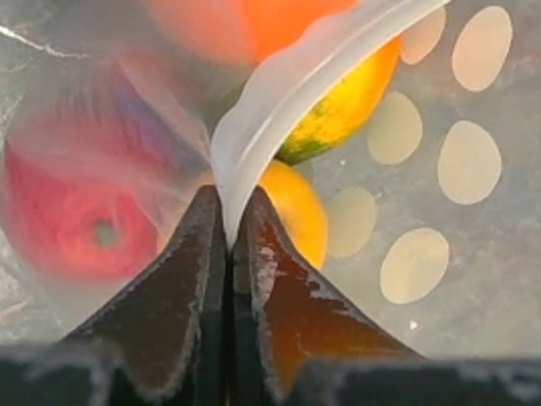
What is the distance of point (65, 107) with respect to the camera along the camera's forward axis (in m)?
0.346

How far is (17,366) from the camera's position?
0.112 ft

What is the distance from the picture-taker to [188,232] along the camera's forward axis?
0.384ft

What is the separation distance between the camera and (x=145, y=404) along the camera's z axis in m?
0.044

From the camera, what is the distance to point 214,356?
76mm

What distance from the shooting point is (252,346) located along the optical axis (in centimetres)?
8.2

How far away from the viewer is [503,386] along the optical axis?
35 millimetres
